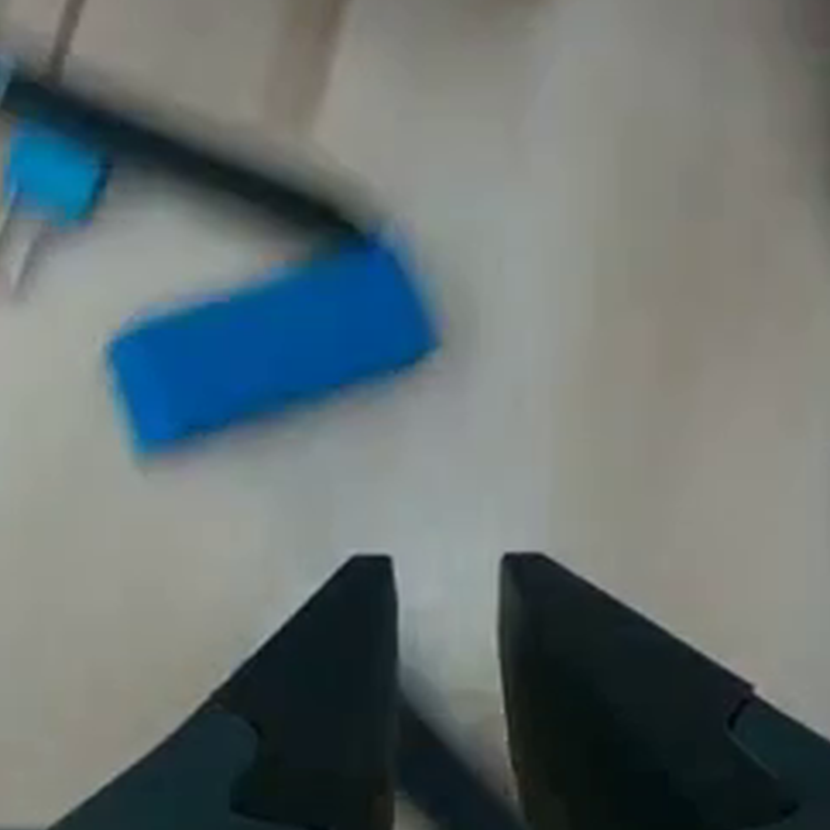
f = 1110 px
The true width of the blue eraser seen at (221, 361) is 20 mm.
The actual length of the blue eraser seen at (221, 361) is close to 50 mm.
